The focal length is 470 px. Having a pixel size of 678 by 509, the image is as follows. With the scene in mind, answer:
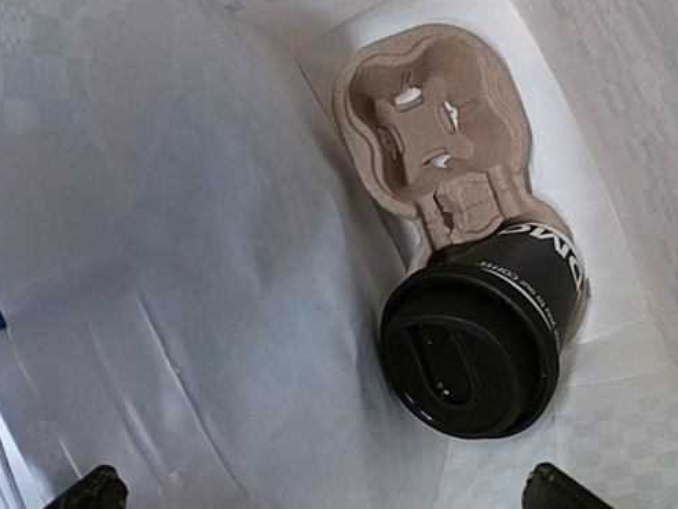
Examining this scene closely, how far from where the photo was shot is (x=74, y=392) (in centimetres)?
9.0

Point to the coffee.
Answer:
[471, 352]

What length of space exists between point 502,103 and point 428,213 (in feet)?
0.28

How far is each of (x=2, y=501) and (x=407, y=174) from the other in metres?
0.41

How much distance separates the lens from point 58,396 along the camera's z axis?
87 mm

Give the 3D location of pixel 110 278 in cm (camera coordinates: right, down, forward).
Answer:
(-5.8, 0.6, 11.0)

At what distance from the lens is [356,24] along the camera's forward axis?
0.982 feet

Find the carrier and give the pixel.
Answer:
[416, 118]

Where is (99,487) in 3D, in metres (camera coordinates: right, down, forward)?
(-0.049, 0.049, 0.080)

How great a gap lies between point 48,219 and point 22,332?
2.8 cm

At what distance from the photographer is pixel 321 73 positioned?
0.30 meters

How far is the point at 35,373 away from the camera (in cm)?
8.4

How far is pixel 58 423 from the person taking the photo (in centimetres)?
8.5

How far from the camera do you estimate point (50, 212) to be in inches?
3.85

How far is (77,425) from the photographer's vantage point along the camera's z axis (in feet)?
0.29
